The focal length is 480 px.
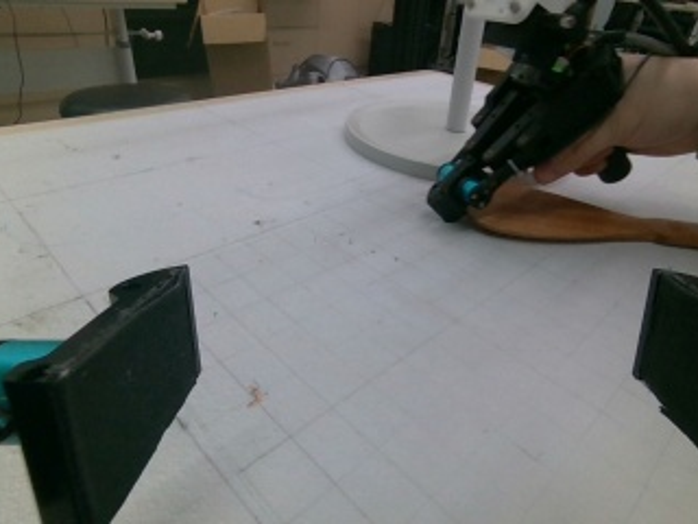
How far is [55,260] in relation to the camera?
9.90 inches

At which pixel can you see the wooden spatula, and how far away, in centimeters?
(607, 225), 31.5 centimeters

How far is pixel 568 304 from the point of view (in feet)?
0.806

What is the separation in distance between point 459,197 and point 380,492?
0.199 m

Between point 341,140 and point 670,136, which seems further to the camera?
point 341,140

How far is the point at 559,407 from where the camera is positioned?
0.612 feet

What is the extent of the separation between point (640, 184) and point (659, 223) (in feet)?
0.310

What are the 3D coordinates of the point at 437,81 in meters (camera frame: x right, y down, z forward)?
(0.133, -0.270, 0.703)

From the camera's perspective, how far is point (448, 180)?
0.989ft

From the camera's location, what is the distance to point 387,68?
283.9 cm

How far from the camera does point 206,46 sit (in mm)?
2209

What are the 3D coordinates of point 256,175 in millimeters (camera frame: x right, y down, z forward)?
(-70, -65, 362)

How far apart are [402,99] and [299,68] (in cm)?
233.0

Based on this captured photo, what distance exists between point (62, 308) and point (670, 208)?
0.415 m

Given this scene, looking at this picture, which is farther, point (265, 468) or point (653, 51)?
point (653, 51)

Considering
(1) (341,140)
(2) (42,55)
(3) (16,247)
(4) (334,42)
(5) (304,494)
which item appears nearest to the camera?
(5) (304,494)

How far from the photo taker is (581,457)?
0.167 meters

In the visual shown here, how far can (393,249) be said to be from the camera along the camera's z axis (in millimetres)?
282
